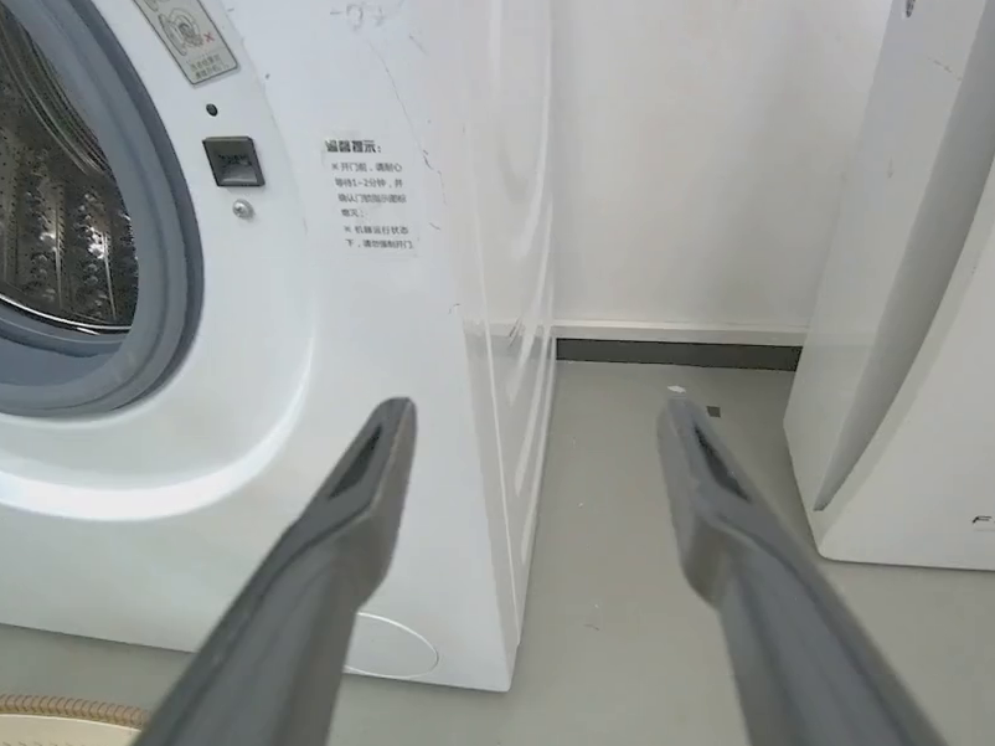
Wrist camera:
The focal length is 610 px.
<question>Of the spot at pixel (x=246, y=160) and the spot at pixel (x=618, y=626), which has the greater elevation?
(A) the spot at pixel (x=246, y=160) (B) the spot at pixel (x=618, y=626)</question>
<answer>A</answer>
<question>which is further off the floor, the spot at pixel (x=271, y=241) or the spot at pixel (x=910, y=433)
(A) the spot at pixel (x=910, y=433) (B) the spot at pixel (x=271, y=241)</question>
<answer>B</answer>
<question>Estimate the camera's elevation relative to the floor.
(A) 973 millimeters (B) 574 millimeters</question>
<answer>B</answer>
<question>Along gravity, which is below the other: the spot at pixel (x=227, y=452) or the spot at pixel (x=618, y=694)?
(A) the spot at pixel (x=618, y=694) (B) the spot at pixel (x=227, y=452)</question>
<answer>A</answer>
